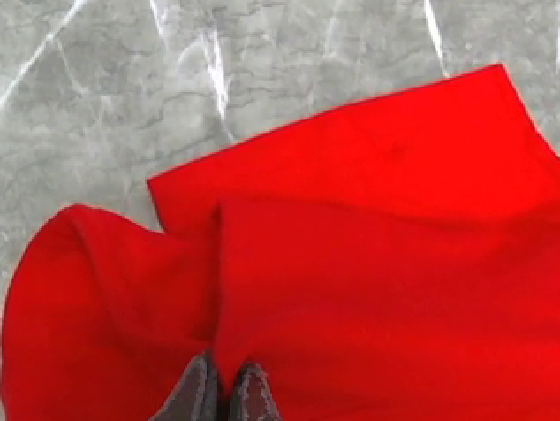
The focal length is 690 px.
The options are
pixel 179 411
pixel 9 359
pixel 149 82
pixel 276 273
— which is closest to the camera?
pixel 179 411

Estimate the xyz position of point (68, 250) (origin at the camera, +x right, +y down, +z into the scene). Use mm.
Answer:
(-63, 12, 202)

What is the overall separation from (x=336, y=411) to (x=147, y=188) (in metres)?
0.094

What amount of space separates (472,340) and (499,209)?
7.4 cm

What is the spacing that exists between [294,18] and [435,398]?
14.8cm

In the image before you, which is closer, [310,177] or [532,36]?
[310,177]

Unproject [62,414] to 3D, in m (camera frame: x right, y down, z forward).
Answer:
(-0.060, 0.057, 0.185)

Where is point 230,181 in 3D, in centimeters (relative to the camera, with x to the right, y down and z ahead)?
(-1.7, -0.9, 23.7)

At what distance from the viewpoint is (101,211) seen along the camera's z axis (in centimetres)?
20.6

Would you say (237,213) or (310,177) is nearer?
(237,213)

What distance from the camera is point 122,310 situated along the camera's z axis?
0.194m

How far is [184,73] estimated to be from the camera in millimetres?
244

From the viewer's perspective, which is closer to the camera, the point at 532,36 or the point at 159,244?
the point at 159,244

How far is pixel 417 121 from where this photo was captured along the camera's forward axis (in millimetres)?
272

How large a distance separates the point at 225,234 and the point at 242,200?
18mm

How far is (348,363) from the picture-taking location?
0.201 meters

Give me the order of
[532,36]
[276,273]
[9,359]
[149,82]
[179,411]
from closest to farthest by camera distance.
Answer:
1. [179,411]
2. [9,359]
3. [276,273]
4. [149,82]
5. [532,36]

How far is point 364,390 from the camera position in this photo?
0.208m

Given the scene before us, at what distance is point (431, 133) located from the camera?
0.894 feet

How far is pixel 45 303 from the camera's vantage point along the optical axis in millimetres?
197

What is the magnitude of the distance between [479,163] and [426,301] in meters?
0.078

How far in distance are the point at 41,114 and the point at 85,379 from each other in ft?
0.281

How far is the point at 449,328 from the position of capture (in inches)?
8.52
